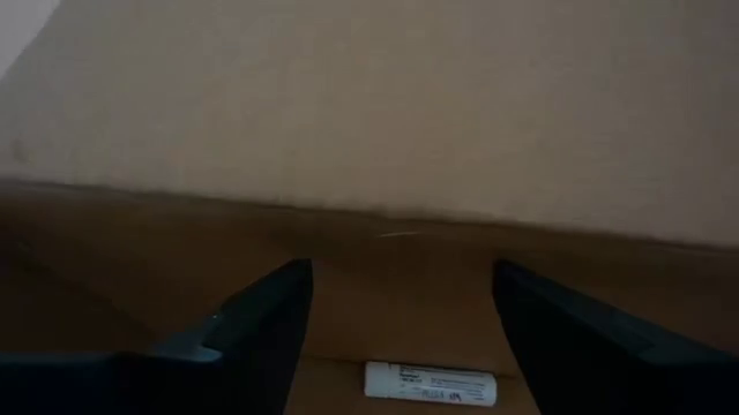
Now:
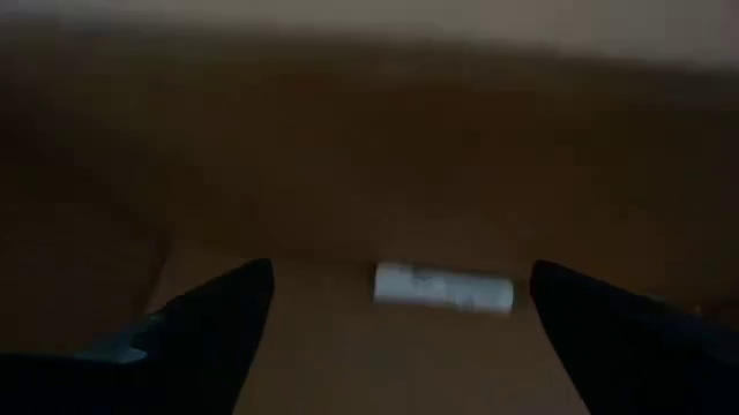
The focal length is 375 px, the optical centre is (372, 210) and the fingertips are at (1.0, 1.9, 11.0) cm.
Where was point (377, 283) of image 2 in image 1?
[366, 378]
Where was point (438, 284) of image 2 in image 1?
[424, 379]
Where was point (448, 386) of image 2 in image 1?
out of view
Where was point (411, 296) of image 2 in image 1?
[400, 390]
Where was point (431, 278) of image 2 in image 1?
[417, 375]
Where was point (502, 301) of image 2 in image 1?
[487, 393]
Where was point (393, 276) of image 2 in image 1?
[381, 373]
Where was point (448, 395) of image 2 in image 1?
out of view
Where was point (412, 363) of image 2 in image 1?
out of view
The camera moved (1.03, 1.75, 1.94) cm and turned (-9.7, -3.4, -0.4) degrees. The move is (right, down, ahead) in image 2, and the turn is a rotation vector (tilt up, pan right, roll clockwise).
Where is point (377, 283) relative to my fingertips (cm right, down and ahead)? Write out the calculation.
In image 1: (366, 378)
Lens distortion: small, but there's too little parallax to triangulate reliably
Depth by eye ≈ 21.8 cm
Right of the camera = (x - centre x) * depth / focal length = (377 - 372) * 21.8 / 375 = 0.3 cm
Down from the camera = (y - centre y) * depth / focal length = (283 - 210) * 21.8 / 375 = 4.2 cm
Offset = (right, down, depth) - fingertips = (0.3, 4.2, 21.8) - (1.0, 1.9, 11.0) = (-0.7, 2.3, 10.8) cm
Between the fingers? no
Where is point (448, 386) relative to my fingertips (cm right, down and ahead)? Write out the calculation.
In image 1: out of view, so can't triangulate
Depth by eye ≈ 19.8 cm
Right of the camera = (x - centre x) * depth / focal length = (448 - 372) * 19.8 / 375 = 4.0 cm
Down from the camera = (y - centre y) * depth / focal length = (386 - 210) * 19.8 / 375 = 9.3 cm
Offset = (right, down, depth) - fingertips = (4.0, 9.3, 19.8) - (1.0, 1.9, 11.0) = (3.0, 7.4, 8.8) cm
Between the fingers? no
